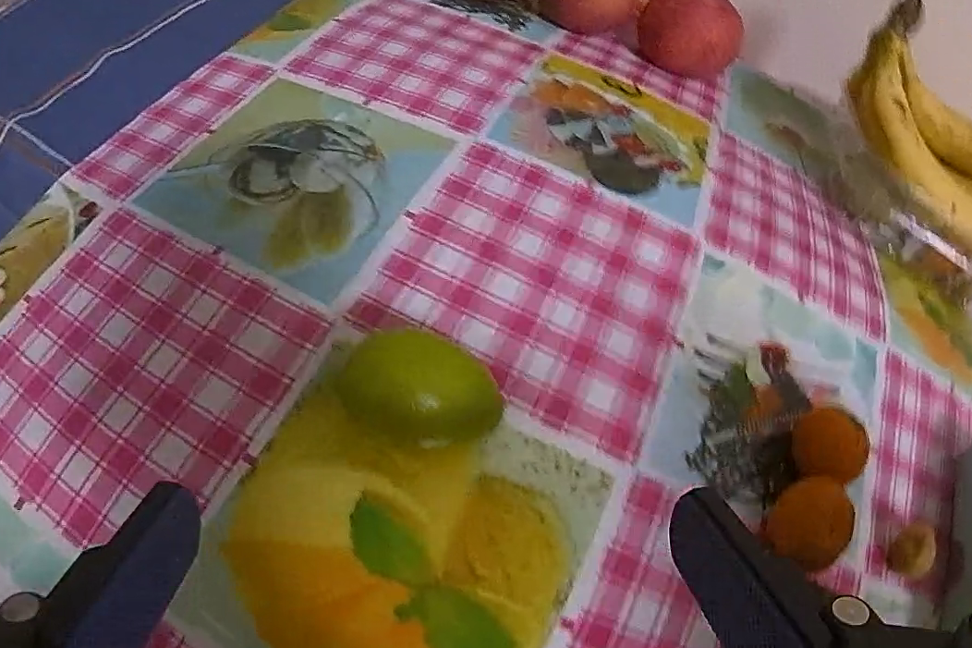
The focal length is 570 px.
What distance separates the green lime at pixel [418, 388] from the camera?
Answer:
0.169 metres.
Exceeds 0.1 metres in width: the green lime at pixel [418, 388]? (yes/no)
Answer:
No.
